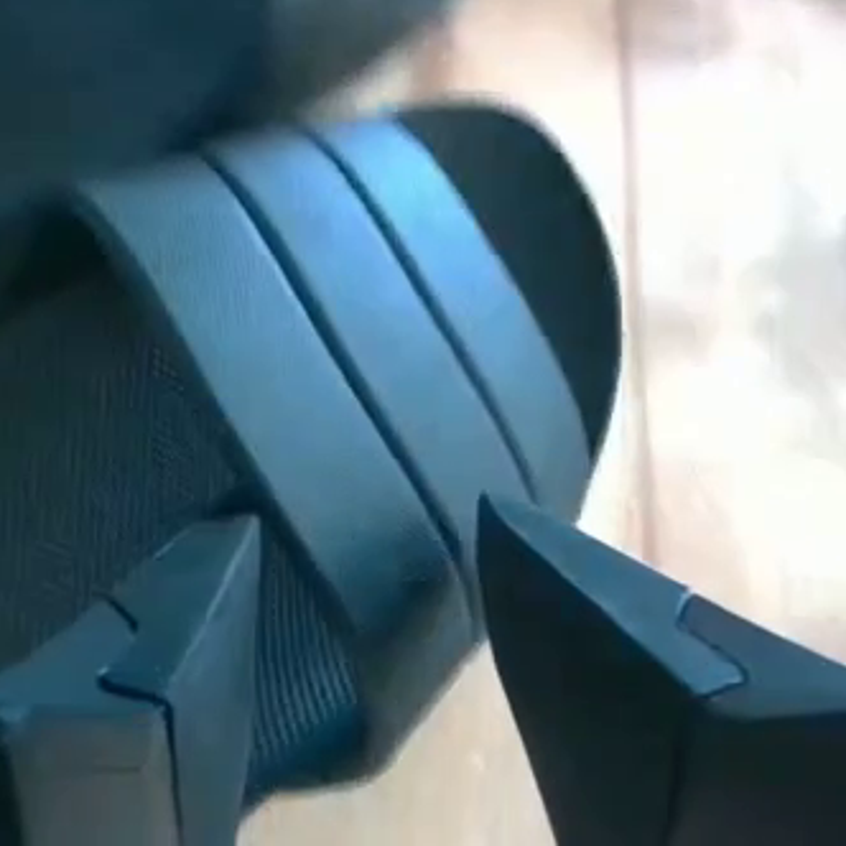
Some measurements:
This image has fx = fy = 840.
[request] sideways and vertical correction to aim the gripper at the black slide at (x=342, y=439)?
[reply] 0.7 centimeters left; 1.1 centimeters up.
